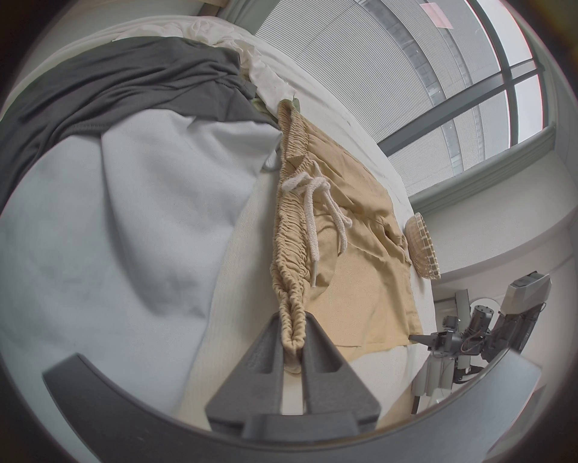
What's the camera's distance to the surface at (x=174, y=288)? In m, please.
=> 0.075 m, roughly.
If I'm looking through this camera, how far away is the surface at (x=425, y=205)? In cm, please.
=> 141.8 cm, roughly.
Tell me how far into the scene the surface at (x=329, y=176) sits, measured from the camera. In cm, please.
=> That's 19.0 cm.
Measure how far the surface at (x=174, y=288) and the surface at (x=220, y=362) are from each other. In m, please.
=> The distance is about 0.060 m.
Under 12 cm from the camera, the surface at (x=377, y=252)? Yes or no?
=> No.
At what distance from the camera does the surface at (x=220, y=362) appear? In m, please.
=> Depth: 0.082 m.
